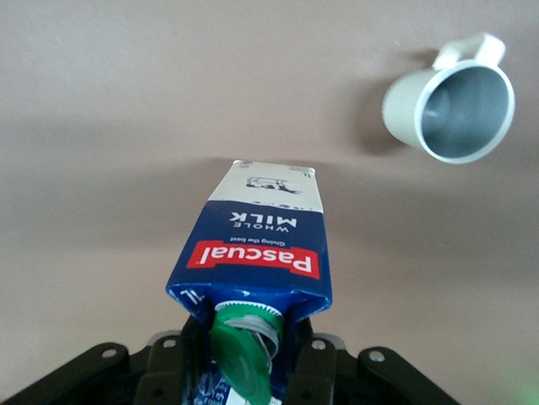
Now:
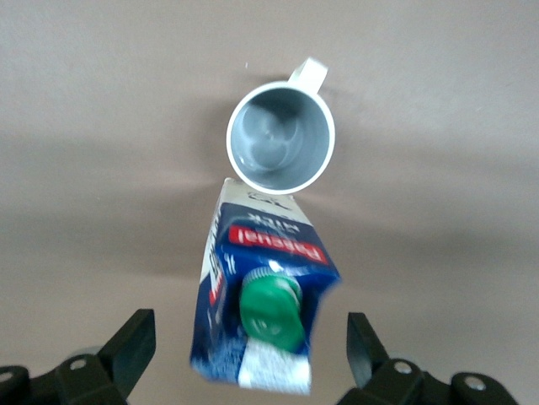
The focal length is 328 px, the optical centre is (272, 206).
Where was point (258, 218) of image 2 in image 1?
moved
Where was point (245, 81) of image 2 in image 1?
[395, 59]
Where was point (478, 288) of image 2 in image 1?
out of view
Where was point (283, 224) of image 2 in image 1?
moved
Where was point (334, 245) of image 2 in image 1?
[472, 205]
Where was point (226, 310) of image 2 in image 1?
moved
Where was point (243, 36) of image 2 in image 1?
[395, 16]
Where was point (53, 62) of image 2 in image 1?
[227, 61]
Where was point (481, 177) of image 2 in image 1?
out of view
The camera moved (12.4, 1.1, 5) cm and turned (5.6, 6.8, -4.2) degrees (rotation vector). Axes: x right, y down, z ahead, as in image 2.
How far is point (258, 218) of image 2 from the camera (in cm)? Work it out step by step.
In image 1: it moved, so can't triangulate
Depth by eye ≈ 21.2 cm
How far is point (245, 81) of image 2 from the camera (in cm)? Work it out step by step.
In image 1: (395, 59)
Lens distortion: small
With the camera's turn undone = (395, 59) rotated by (-5.6, -6.8, 4.2) degrees = (357, 108)
Disparity in x = 357 - 245 = 112 px
Pixels from centre = 357 - 272 = 85 px
Depth = (focal length * move right - pixels from centre * move ahead) / disparity = (328 * 12.4 - 85 * 5) / 112 = (4067.2 - 425) / 112 = 3642.2 / 112 = 32.5 cm
